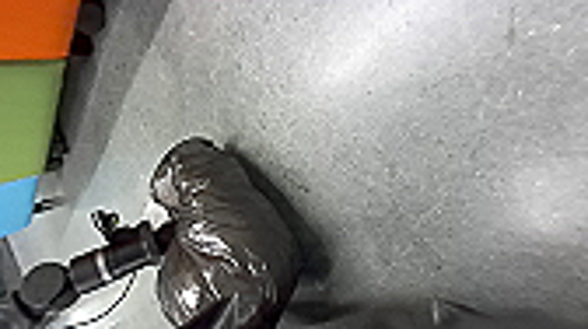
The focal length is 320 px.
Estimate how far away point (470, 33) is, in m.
0.32
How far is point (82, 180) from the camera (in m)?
1.16
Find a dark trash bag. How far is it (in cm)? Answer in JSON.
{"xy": [229, 274], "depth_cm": 41.1}
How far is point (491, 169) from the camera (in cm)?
33.8
